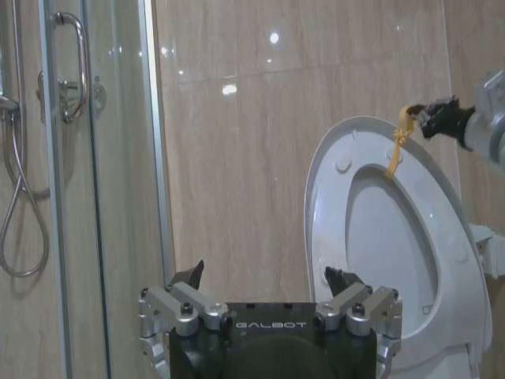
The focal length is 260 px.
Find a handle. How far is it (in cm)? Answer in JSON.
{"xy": [64, 19], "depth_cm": 49.8}
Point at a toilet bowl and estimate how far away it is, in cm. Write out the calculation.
Position in the image: (397, 232)
Edges: (306, 257), (472, 242)
Span in pixels = √((472 - 306)² + (257 - 242)²) = 167 px
Actual span ≈ 37.4 cm
Depth = focal length · actual span / span in pixels = 260 · 37.4 / 167 = 58.2 cm
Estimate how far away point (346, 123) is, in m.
0.70
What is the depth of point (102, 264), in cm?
48.5
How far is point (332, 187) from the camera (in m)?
0.64
